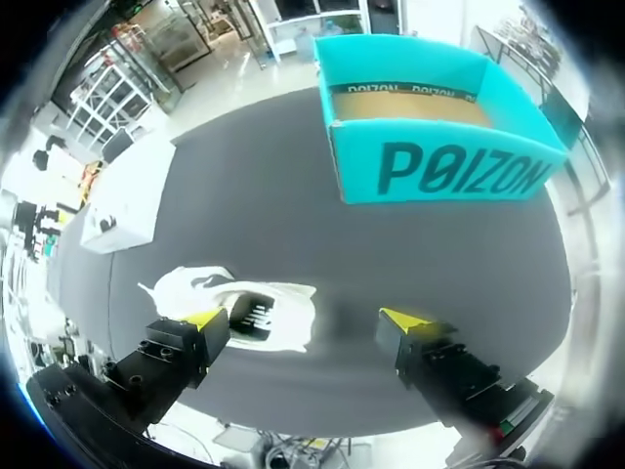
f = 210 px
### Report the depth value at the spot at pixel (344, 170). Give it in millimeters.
about 225 mm

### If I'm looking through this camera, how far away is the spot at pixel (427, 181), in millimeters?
about 227 mm

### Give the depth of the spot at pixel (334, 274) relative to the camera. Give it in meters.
about 0.280 m

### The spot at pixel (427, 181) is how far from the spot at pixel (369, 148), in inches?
about 4.1 in

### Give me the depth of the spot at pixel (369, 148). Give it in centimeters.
about 18.6 cm

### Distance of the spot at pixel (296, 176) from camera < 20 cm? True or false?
false

